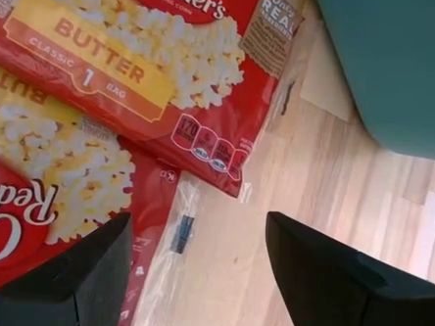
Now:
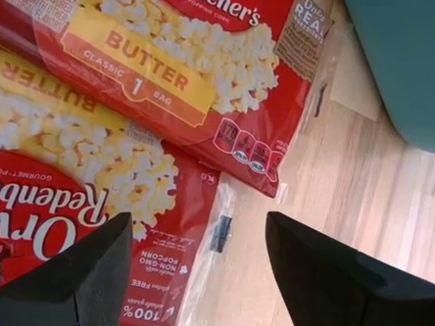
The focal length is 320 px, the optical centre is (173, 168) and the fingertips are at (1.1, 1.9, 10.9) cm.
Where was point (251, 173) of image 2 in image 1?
[212, 172]
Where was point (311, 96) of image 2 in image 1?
[278, 93]
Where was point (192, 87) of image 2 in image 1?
[149, 80]
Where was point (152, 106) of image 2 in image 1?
[105, 99]
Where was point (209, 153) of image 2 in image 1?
[168, 149]
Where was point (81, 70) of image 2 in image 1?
[27, 59]
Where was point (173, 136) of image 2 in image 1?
[128, 131]
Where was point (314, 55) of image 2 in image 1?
[282, 51]
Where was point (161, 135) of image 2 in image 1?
[116, 130]
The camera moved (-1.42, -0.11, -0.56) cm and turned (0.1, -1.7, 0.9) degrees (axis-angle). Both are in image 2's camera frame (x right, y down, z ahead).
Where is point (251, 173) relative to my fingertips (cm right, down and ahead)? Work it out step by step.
Match in image 1: (212, 172)
Lens distortion: small
With the camera's turn undone = (212, 172) rotated by (-0.1, 1.7, -0.9) degrees = (222, 172)
Parallax in x = 222 − 251 = -29 px
Pixels from centre = 222 − 173 = 49 px
Depth = (focal length × move right − pixels from centre × move ahead) / parallax = (320 × (-1.42) − 49 × (-0.56)) / (-29) = (-454.4 − (-27.44)) / (-29) = -426.96 / (-29) = 14.7 cm
Right of the camera = (x − centre x) × depth / focal length = (251 − 173) × 14.7 / 320 = 3.6 cm
Down from the camera = (y − centre y) × depth / focal length = (173 − 168) × 14.7 / 320 = 0.2 cm
From the fingertips = (right, down, depth) − fingertips = (3.6, 0.2, 14.7) − (1.1, 1.9, 10.9) = (2.5, -1.7, 3.8) cm
Is that point where the fingertips would close? no
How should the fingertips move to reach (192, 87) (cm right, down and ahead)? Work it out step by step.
Match in image 1: (149, 80)
Lens distortion: small
With the camera's turn undone = (149, 80) rotated by (-0.1, 1.7, -0.9) degrees = (157, 81)
Parallax in x = 157 − 192 = -35 px
Pixels from centre = 157 − 173 = -16 px
Depth = (focal length × move right − pixels from centre × move ahead) / parallax = (320 × (-1.42) − (-16) × (-0.56)) / (-35) = (-454.4 − 8.96) / (-35) = -463.36 / (-35) = 13.2 cm
Right of the camera = (x − centre x) × depth / focal length = (192 − 173) × 13.2 / 320 = 0.8 cm
Down from the camera = (y − centre y) × depth / focal length = (87 − 168) × 13.2 / 320 = -3.3 cm
From the fingertips = (right, down, depth) − fingertips = (0.8, -3.3, 13.2) − (1.1, 1.9, 10.9) = (-0.3, -5.2, 2.3) cm
Is that point where the fingertips would close? no
